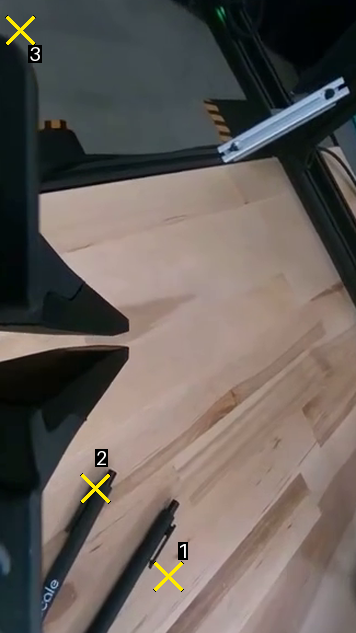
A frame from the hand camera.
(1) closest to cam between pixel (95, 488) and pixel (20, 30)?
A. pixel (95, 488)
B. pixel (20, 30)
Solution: A.
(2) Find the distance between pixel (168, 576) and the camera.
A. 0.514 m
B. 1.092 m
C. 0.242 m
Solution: C.
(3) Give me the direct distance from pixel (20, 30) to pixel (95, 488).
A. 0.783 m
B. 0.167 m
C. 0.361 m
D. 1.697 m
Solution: D.
